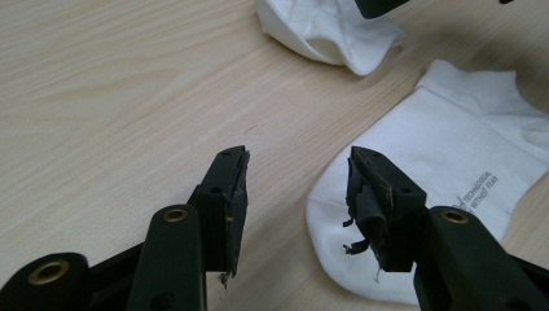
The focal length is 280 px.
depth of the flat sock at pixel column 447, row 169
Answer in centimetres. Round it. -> That's 16 cm.
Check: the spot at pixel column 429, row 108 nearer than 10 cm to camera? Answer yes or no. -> no
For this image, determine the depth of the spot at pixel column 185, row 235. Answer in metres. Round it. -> The depth is 0.06 m.
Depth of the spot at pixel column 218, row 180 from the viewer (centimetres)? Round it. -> That's 8 cm.
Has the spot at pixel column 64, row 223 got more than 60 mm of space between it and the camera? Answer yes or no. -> yes
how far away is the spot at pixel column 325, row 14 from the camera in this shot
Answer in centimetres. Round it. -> Roughly 18 cm from the viewpoint.
